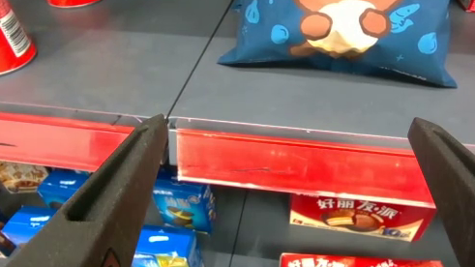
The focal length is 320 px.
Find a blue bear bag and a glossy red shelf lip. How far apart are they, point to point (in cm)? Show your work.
Blue bear bag: pixel (342, 16), depth: about 25.8 cm
Glossy red shelf lip: pixel (52, 141), depth: about 25.0 cm
Offset in the image plane: about 25.4 cm
Depth offset = 25.8 - 25.0 = 0.8 cm
Straight-line distance = sqrt(offset in the image plane^2 + depth offset^2) = sqrt(25.4^2 + 0.8^2) = 25.4 cm
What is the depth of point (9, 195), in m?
0.662
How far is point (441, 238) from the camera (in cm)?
64.2
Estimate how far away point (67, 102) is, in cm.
25.8
